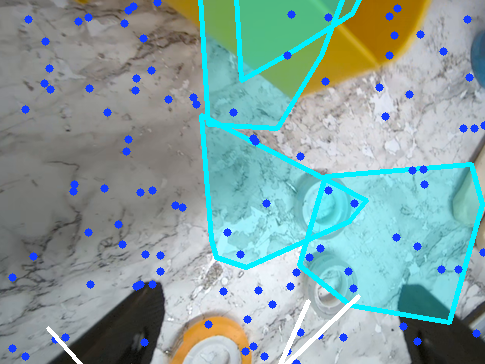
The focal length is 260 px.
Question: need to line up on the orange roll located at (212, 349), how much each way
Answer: 0.05 meters to the left, 0.11 meters down.

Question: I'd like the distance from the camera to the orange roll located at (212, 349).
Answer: 0.18 meters.

